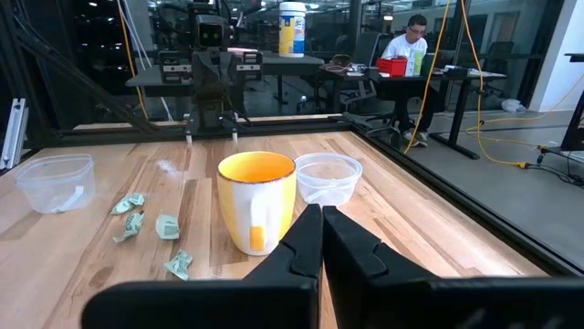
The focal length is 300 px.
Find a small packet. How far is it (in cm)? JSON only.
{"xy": [132, 200], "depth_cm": 43.9}
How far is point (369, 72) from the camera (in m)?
2.645
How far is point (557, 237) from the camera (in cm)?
182.4
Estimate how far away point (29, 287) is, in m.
0.297
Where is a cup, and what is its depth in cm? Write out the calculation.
Position in the image: (256, 174)
Edge pixels: (220, 203), (293, 203)
Apparent size = 293 - 220 = 73 px
Real size ≈ 7.7 cm
Depth = focal length * real size / apparent size = 300 * 7.7 / 73 = 31.6 cm
